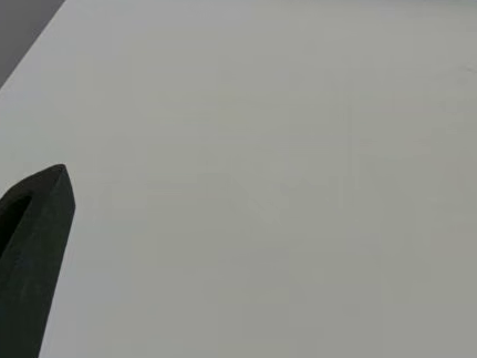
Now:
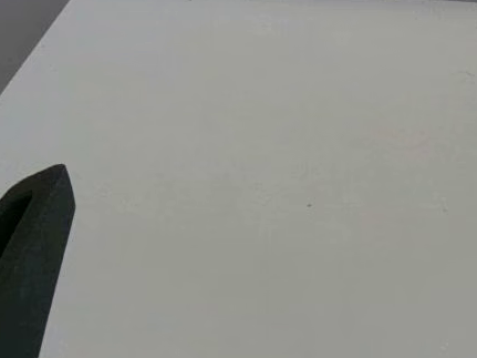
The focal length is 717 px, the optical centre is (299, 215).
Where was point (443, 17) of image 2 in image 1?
[444, 13]
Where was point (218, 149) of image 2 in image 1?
[218, 146]
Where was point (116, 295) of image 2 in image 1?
[116, 293]
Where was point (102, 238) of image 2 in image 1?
[101, 236]
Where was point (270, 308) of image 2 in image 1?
[271, 307]
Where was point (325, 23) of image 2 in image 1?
[326, 19]
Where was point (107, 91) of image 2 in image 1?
[107, 87]
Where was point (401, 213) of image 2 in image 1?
[402, 211]
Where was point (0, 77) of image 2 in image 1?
out of view
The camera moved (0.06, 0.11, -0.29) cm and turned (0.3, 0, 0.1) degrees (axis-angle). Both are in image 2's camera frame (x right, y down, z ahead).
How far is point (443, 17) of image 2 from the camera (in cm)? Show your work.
Match in image 1: (444, 13)
Lens distortion: small
Corrected for the turn = (444, 13) rotated by (-0.3, 0, -0.1) degrees = (443, 17)
Parallax in x = 443 - 443 = 0 px, too small to triangulate
Estimated depth ≈ 66.8 cm
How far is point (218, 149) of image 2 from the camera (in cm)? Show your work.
Match in image 1: (218, 146)
Lens distortion: small
Corrected for the turn = (218, 146) rotated by (-0.3, 0, -0.1) degrees = (218, 150)
Parallax in y = 150 - 149 = 1 px, too small to triangulate
Estimated depth ≈ 48.3 cm
